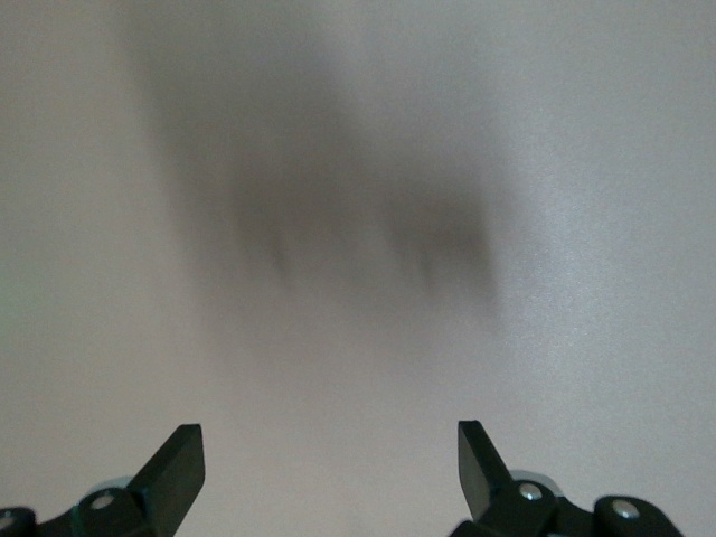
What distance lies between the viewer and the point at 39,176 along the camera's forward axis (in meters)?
0.338

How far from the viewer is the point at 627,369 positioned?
0.811ft

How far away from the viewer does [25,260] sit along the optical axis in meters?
0.354

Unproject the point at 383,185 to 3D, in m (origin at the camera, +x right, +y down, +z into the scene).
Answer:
(0.014, -0.053, 0.270)

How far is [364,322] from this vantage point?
28.5cm

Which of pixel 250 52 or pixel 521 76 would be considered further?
pixel 250 52

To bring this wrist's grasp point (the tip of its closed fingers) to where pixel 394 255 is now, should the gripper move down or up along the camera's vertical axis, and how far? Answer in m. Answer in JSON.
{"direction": "up", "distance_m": 0.069}

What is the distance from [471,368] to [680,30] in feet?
0.698

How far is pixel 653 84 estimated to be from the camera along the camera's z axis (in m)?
0.225

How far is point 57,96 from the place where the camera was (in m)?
0.324

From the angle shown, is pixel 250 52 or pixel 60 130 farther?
pixel 60 130

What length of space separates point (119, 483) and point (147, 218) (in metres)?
0.223

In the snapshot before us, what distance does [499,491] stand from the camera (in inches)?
4.31

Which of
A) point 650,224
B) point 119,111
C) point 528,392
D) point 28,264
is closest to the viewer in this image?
point 650,224

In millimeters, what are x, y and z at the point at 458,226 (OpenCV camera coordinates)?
(59, -26, 262)

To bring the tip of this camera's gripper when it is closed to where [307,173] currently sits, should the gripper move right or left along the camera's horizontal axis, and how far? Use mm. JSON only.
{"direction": "left", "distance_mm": 24}

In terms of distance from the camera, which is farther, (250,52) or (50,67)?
(50,67)

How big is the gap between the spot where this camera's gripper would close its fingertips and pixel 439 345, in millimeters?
126

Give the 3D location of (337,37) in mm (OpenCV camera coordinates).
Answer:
(-14, -143, 264)

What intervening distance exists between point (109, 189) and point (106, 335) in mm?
115

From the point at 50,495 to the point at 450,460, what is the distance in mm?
358

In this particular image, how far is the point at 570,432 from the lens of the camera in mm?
260

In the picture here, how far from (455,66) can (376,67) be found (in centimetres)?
4.7

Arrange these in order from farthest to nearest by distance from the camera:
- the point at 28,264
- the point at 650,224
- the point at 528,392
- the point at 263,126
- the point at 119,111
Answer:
the point at 28,264 > the point at 119,111 > the point at 263,126 > the point at 528,392 > the point at 650,224

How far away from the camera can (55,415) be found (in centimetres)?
36.9

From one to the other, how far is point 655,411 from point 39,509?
1.639ft

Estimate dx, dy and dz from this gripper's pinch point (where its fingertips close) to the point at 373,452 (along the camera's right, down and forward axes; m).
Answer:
(0.019, 0.065, 0.132)
